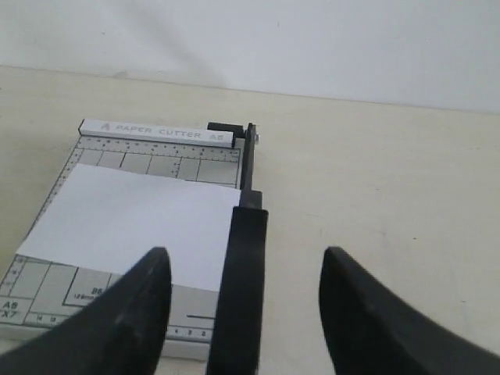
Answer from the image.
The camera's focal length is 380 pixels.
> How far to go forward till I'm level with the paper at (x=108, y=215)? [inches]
8.4 inches
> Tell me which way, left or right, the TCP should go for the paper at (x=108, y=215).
Left
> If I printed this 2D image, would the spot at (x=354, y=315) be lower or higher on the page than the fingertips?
Lower
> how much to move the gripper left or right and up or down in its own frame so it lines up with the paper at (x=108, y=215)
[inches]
4.9 inches left, 3.4 inches down
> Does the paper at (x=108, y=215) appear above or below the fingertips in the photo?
Above
